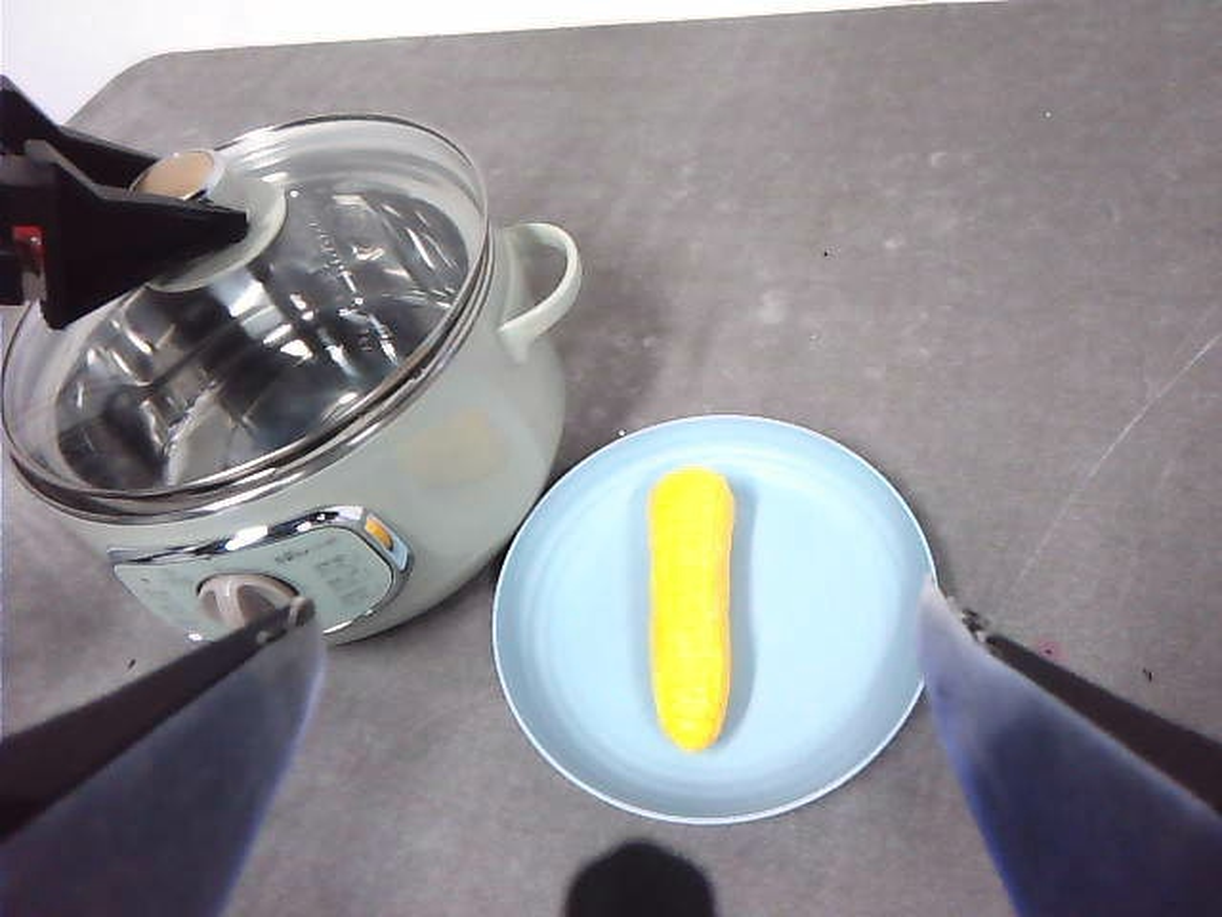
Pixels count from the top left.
width (the corn) (centimeters) = 4
the corn length (centimeters) = 13
closer to camera (the plate vs the lid) = plate
the corn depth estimate (centimeters) = 37
distance camera to the steamer (centimeters) = 38
